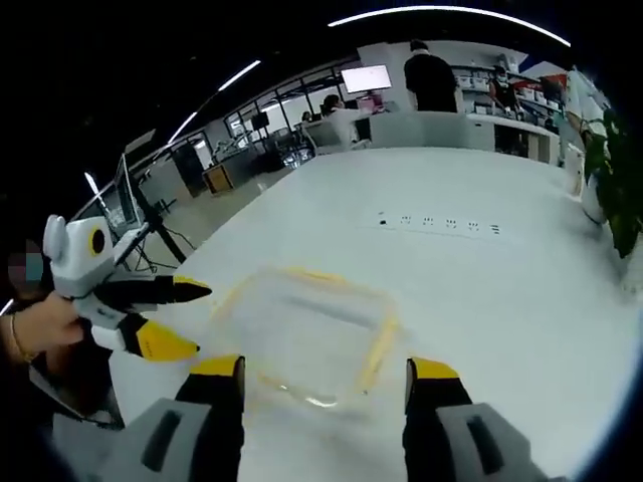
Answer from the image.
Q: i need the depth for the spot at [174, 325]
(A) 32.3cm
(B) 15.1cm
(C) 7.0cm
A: (A) 32.3cm
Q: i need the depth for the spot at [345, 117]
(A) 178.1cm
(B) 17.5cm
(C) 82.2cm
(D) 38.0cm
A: (A) 178.1cm
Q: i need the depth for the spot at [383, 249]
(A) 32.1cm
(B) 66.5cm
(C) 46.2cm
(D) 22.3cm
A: (A) 32.1cm
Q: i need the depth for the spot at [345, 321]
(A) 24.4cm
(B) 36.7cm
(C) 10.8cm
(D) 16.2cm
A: (A) 24.4cm
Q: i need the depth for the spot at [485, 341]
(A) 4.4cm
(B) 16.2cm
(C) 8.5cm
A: (B) 16.2cm
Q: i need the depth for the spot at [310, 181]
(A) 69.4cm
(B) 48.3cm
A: (A) 69.4cm
